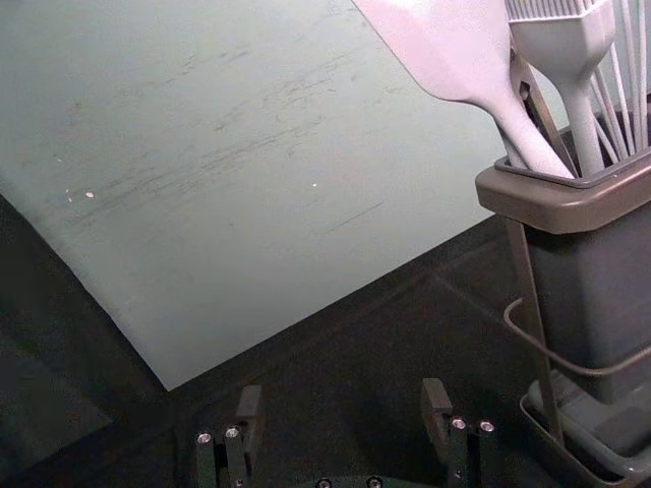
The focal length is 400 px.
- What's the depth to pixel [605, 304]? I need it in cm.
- 16.3 cm
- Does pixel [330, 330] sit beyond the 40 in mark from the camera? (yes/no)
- No
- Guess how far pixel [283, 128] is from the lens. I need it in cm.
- 66.0 cm
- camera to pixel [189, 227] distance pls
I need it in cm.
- 65.6 cm
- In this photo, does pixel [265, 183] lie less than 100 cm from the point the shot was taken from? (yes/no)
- Yes
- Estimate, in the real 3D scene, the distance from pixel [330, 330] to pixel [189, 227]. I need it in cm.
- 36.2 cm
